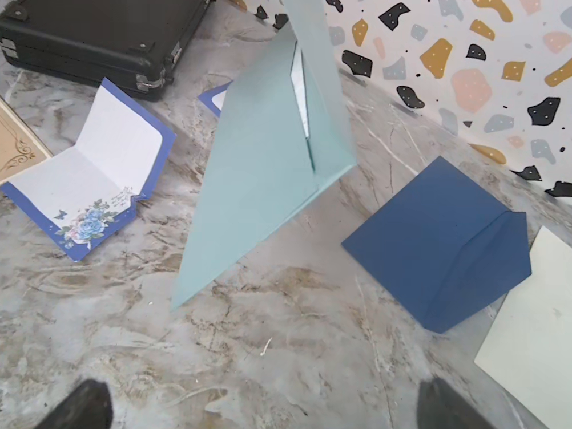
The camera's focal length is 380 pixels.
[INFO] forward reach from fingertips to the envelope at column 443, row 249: 0.298 m
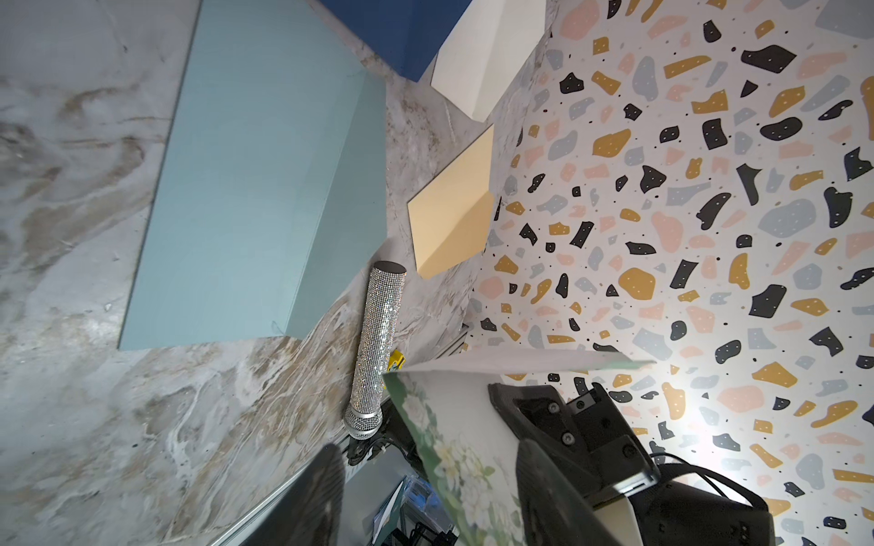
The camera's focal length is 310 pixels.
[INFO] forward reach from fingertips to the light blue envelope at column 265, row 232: 0.152 m
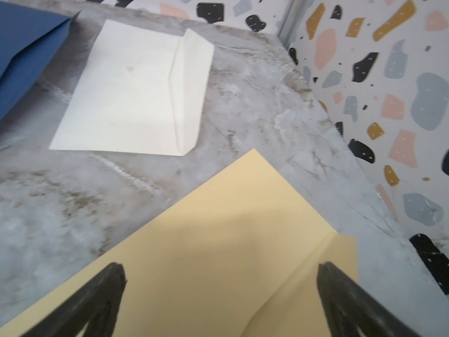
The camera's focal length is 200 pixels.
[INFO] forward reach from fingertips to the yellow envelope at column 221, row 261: 0.038 m
